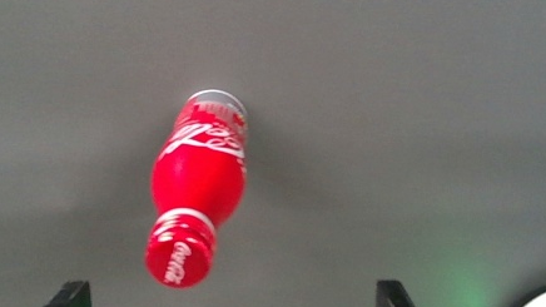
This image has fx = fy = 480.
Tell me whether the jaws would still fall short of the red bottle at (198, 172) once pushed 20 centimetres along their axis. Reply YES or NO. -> NO.
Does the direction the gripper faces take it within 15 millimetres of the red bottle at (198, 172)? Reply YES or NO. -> NO.
